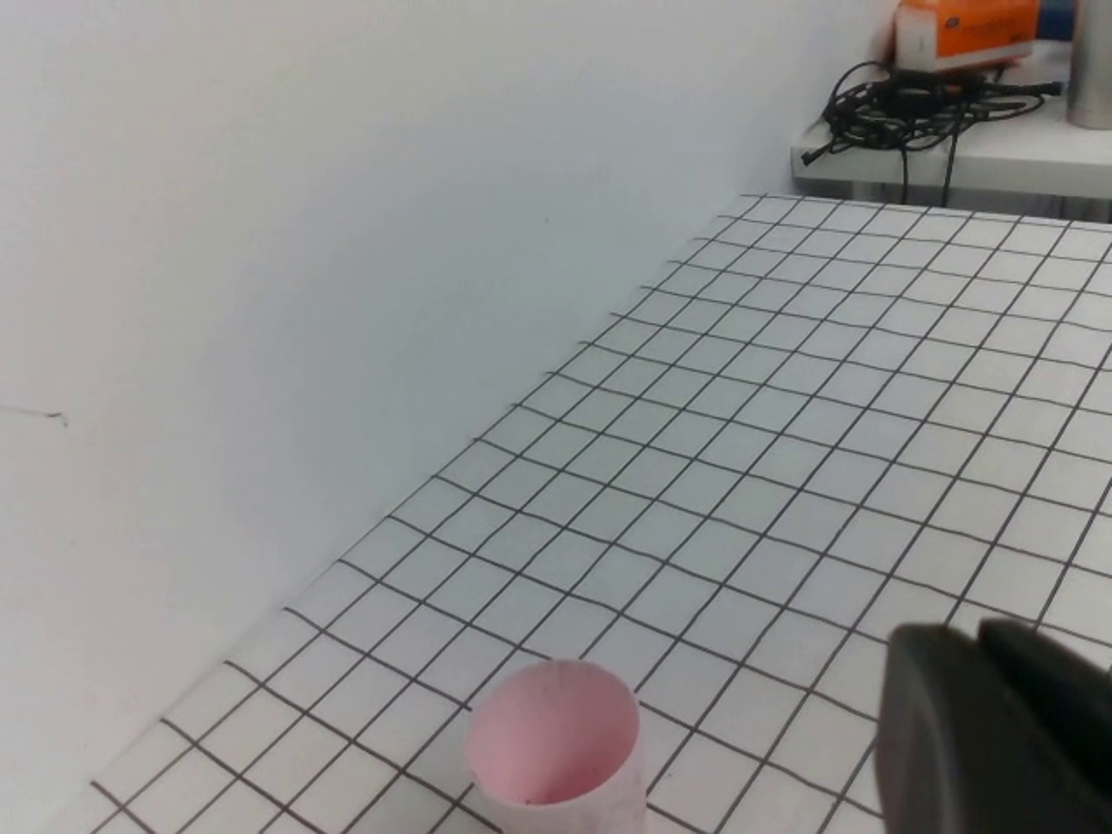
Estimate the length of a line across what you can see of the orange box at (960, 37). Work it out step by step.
Physical size ≈ 13.8 cm
Edges: (895, 37), (1034, 37)
Size in the image = 1034 − 895 = 139 px
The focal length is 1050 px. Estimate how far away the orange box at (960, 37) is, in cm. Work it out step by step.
Depth = focal length × physical size / size in the image = 1050 × 13.8 / 139 = 104.2 cm
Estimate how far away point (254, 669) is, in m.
0.64
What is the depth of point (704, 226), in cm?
99.2
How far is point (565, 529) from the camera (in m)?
0.68
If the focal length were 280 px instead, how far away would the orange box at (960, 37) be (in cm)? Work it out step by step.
Depth = focal length × physical size / size in the image = 280 × 13.8 / 139 = 27.8 cm
